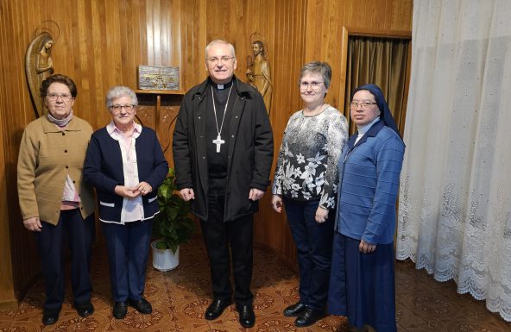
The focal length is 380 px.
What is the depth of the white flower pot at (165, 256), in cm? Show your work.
Endpoints: (158, 240), (158, 270)
Actual span: about 23.7 cm
Apparent span = 270 - 240 = 30 px
Distance from the camera = focal length * actual span / apparent span = 380 * 23.7 / 30 = 300.2 cm
